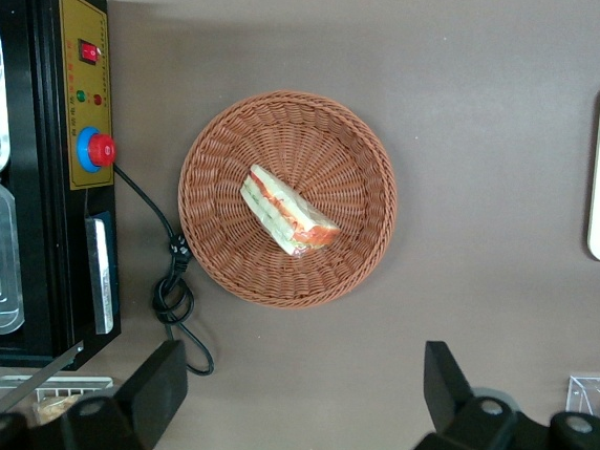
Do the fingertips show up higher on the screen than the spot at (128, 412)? yes
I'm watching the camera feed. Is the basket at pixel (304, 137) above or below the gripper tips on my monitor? above
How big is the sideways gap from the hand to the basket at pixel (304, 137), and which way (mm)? left: 33 mm
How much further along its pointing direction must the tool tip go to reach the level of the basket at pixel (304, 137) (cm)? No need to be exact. 43 cm
